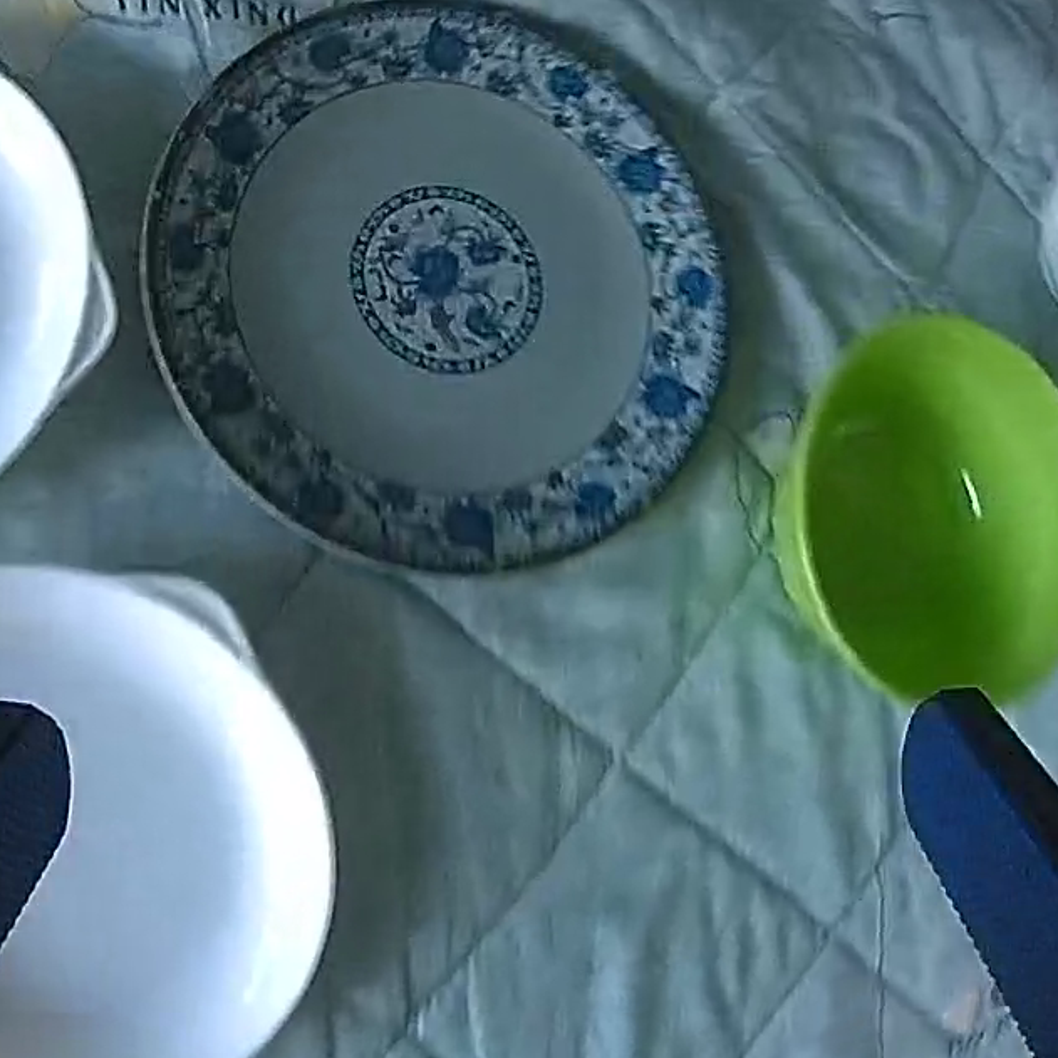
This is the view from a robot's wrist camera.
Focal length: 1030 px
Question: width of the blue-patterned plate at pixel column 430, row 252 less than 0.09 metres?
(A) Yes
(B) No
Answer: B

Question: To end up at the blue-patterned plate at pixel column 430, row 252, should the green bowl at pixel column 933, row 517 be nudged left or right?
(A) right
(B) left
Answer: B

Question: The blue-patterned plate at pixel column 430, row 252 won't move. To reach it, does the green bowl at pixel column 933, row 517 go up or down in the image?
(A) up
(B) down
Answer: A

